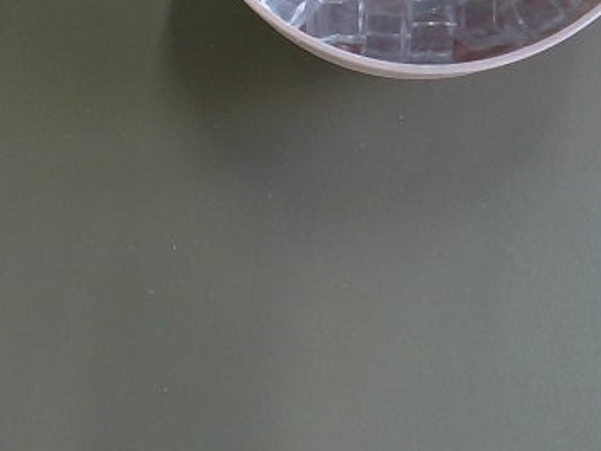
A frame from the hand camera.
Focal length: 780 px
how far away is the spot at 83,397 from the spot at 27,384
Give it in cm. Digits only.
2.8
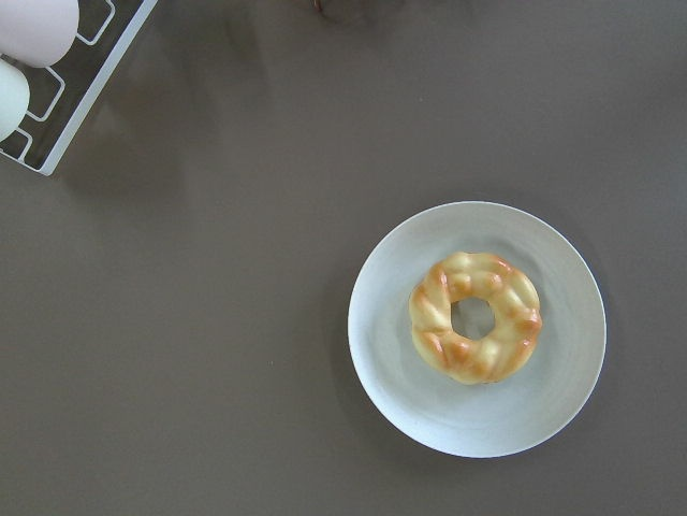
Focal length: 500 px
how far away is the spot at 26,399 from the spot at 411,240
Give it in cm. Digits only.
36.7
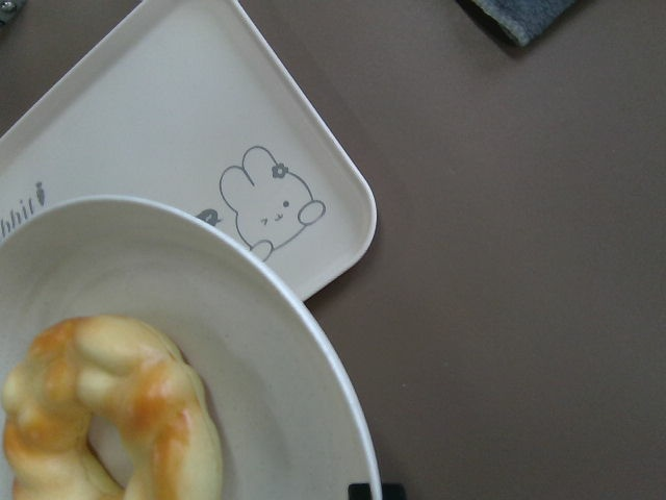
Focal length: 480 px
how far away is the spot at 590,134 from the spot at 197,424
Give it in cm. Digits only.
24.0
